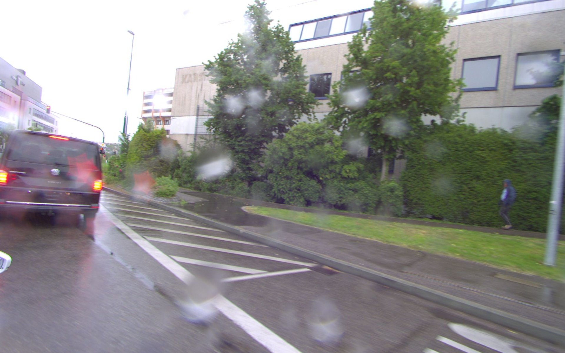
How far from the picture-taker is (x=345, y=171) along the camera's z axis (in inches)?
588

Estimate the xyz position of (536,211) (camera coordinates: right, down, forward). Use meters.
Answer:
(9.59, 0.99, 11.03)

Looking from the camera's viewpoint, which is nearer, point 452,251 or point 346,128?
point 452,251

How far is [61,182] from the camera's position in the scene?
6122 mm

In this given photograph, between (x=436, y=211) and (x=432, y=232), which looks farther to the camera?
(x=436, y=211)

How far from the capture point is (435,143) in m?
12.9

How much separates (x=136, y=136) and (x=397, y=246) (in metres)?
13.6

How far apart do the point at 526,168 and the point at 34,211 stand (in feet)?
50.4

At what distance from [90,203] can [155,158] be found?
8.67 m

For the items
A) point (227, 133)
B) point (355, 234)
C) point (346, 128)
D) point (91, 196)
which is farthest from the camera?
point (227, 133)

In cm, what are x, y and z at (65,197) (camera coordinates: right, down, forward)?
(-465, 26, 617)

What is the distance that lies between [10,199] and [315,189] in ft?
39.3

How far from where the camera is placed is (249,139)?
18580 millimetres

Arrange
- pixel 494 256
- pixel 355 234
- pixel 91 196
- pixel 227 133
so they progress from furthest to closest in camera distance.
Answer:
1. pixel 227 133
2. pixel 355 234
3. pixel 494 256
4. pixel 91 196

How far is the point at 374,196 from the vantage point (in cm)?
1409

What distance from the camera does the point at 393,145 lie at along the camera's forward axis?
14296mm

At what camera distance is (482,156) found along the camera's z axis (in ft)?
39.0

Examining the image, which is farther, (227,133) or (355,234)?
(227,133)

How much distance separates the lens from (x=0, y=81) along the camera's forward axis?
75.5m

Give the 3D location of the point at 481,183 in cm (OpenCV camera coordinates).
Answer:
(807, -6, 1184)

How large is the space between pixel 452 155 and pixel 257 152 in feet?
36.9

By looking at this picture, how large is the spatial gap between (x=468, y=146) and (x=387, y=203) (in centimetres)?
400

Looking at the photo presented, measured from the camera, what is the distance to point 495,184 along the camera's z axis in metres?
11.6
